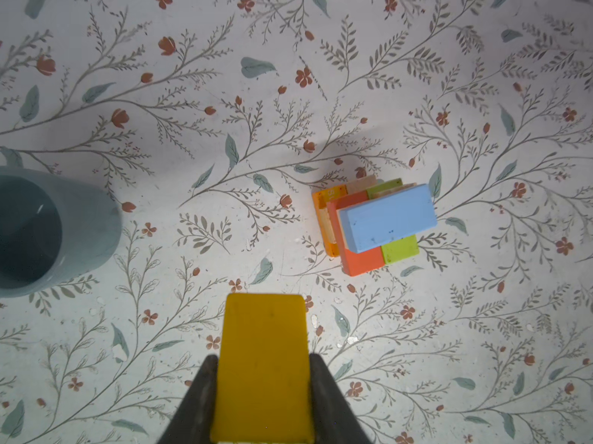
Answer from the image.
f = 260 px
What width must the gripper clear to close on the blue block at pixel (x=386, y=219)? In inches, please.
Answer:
Roughly 1.2in
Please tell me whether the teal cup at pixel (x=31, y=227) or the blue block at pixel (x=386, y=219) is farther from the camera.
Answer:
The teal cup
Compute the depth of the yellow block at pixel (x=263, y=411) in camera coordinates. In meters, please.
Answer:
Roughly 0.075m
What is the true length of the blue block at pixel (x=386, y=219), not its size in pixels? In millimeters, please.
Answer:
Roughly 65mm
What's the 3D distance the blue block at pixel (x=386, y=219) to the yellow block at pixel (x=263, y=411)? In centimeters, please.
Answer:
Roughly 14.2cm
